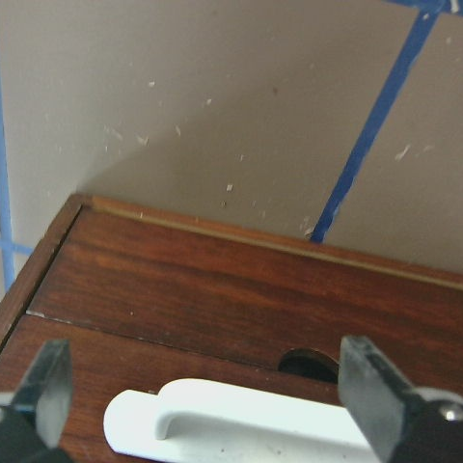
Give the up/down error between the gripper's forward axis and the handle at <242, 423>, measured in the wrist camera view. Down 4.3 cm.
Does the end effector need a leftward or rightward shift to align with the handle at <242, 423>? Right.
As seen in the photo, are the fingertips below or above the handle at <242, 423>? Above.
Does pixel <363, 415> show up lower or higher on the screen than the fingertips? Lower.
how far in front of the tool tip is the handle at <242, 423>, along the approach 1.4 cm.
